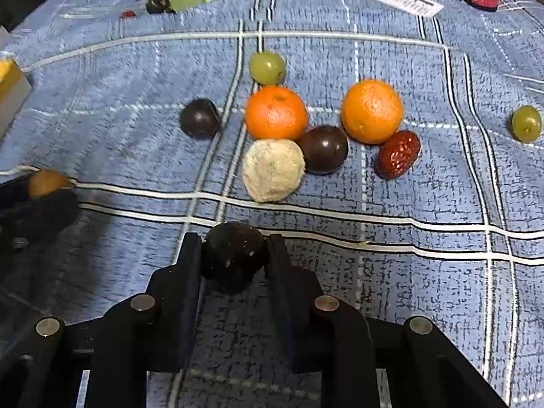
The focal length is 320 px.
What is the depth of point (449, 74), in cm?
17.6
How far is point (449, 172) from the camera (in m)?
0.142
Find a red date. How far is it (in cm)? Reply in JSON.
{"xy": [398, 153], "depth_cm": 14.1}
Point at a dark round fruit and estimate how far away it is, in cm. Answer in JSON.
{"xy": [234, 260], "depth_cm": 10.5}
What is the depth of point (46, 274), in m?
0.153
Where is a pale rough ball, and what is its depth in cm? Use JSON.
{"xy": [273, 169], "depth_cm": 14.7}
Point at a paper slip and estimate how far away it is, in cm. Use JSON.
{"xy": [401, 0], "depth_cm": 26.6}
